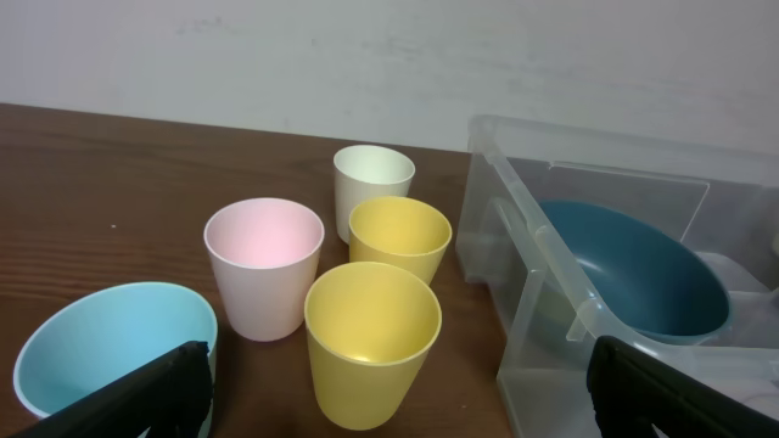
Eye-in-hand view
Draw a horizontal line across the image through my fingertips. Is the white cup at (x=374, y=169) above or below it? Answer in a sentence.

In the image, the white cup at (x=374, y=169) is above the fingertips.

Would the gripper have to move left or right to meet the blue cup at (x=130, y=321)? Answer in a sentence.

With the gripper as reference, the blue cup at (x=130, y=321) sits to the left.

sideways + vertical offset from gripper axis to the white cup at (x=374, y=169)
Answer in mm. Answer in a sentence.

In the gripper frame, pointing the fingers straight at the white cup at (x=374, y=169) calls for a shift of 18 mm left and 55 mm down.

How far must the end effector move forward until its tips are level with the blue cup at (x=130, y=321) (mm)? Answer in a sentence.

The forward distance from the fingertips along the gripper's pointing direction to the blue cup at (x=130, y=321) is 92 mm.

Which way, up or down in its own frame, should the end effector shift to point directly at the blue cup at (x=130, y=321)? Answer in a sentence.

To aim directly at the blue cup at (x=130, y=321), the end effector must shift, in its own frame, down.

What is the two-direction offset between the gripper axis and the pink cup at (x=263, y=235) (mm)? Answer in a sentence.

To line the gripper up with the pink cup at (x=263, y=235) in its own frame, it should move 96 mm left and 68 mm down.

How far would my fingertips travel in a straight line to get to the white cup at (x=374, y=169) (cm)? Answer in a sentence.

The white cup at (x=374, y=169) sits 30.6 cm from the gripper's fingertips.

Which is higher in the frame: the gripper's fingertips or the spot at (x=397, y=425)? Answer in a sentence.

The gripper's fingertips are higher in the frame.

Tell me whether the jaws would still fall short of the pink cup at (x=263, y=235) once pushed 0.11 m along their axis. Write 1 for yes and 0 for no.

1

